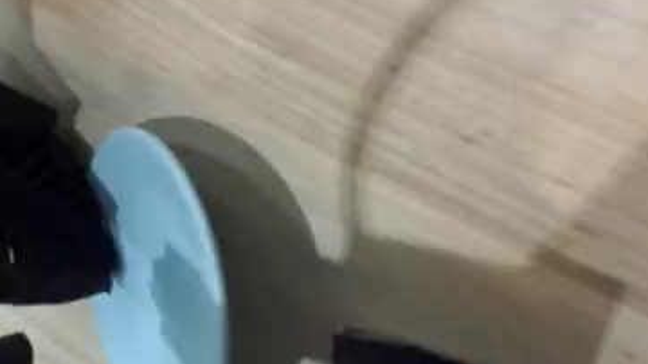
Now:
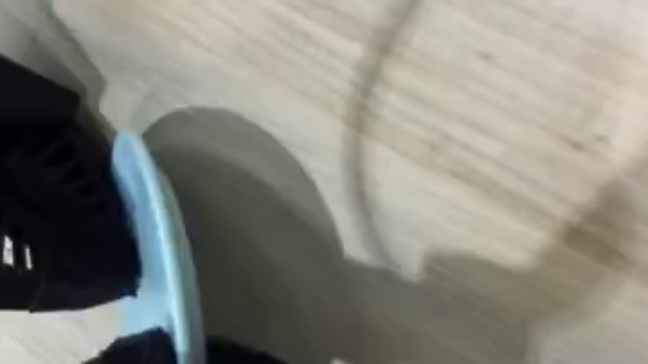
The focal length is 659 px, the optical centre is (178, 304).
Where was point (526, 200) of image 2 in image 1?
[441, 194]
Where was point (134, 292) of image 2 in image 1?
[108, 289]
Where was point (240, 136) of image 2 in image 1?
[200, 147]
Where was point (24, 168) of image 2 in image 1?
[5, 176]
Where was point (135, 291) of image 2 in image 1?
[109, 287]
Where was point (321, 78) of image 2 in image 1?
[268, 94]
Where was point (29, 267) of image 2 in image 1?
[12, 262]
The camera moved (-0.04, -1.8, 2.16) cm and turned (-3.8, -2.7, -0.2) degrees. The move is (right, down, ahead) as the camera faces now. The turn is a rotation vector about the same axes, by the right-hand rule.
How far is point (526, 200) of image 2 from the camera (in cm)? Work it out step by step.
Same point in image 1: (441, 194)
Lens distortion: small
With the camera's turn undone = (441, 194) rotated by (3.8, 2.7, 0.2) degrees = (482, 147)
Disparity in y = 147 − 200 = -53 px
Pixels from centre = 147 − 304 = -157 px
Depth = (focal length × move down − pixels from centre × move ahead) ÷ disparity = (659 × (-1.8) − (-157) × 2.16) ÷ (-53) = (-1186.2 − (-339.12)) ÷ (-53) = -847.08 ÷ (-53) = 16.0 cm
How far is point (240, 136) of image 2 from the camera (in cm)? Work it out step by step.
Same point in image 1: (200, 147)
Lens distortion: small
With the camera's turn undone = (200, 147) rotated by (3.8, 2.7, 0.2) degrees = (233, 100)
Disparity in y = 100 − 136 = -36 px
Pixels from centre = 100 − 304 = -204 px
Depth = (focal length × move down − pixels from centre × move ahead) ÷ disparity = (659 × (-1.8) − (-204) × 2.16) ÷ (-36) = (-1186.2 − (-440.64)) ÷ (-36) = -745.56 ÷ (-36) = 20.7 cm
